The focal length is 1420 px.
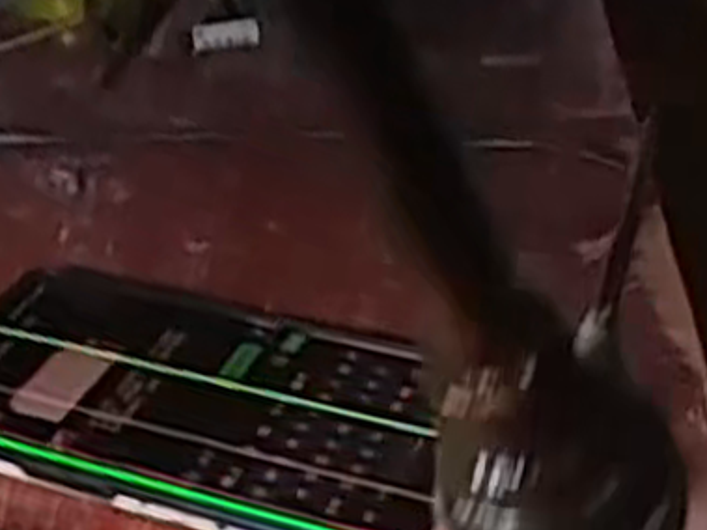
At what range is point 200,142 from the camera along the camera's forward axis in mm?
530

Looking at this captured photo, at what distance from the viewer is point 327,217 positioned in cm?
48.2

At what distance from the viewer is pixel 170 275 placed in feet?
1.530

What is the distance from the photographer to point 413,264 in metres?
0.455

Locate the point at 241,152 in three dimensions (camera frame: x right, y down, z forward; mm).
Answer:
(-41, -42, 524)

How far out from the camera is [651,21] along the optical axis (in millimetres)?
893

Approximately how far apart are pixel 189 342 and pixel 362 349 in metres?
0.052

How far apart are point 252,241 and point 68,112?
124 mm

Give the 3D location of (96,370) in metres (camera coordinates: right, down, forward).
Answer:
(-0.072, 0.030, 0.406)

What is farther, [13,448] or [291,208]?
[291,208]

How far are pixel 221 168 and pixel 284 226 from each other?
0.049 metres

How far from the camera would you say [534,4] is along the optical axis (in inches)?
23.44

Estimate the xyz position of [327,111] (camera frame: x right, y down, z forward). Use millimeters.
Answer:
(-10, -58, 529)

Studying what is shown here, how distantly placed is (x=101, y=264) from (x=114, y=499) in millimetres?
121

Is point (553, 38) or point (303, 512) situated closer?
point (303, 512)

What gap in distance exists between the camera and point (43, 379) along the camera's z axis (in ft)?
1.322

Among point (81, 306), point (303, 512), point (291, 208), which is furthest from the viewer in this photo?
point (291, 208)

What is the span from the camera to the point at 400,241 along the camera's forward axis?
0.466 m

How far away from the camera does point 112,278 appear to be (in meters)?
0.461

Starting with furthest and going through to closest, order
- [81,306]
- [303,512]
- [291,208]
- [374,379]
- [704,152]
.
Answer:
[704,152] → [291,208] → [81,306] → [374,379] → [303,512]

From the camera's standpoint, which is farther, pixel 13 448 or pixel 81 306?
pixel 81 306

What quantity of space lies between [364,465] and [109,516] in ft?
0.223

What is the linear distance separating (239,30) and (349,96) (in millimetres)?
82
